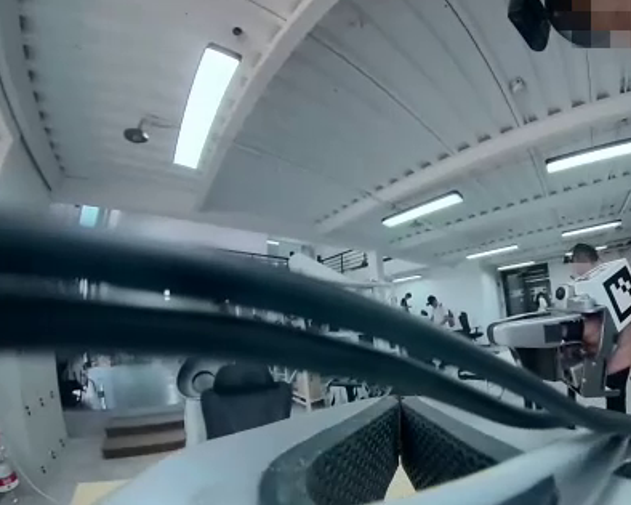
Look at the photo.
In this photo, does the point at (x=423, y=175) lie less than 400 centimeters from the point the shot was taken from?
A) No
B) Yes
B
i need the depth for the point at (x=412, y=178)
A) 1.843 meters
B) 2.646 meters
B
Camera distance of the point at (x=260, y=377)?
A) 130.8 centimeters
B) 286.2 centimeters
A
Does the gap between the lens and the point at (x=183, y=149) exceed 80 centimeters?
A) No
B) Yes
B
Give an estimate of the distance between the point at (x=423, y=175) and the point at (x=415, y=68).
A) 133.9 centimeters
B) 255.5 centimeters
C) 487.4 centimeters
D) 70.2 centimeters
A
